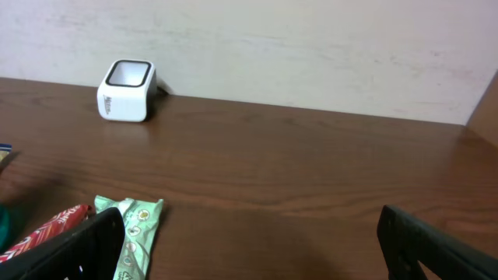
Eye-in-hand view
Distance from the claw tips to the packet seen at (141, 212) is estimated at 202 mm.
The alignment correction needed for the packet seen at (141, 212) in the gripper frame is 110 mm to the left and 106 mm down.
